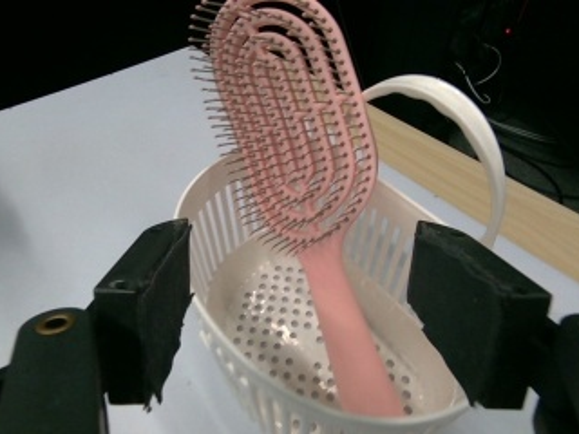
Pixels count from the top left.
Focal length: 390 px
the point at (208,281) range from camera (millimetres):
242
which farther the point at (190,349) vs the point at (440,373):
point at (190,349)
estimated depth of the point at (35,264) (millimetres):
286
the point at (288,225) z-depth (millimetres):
196
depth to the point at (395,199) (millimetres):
197
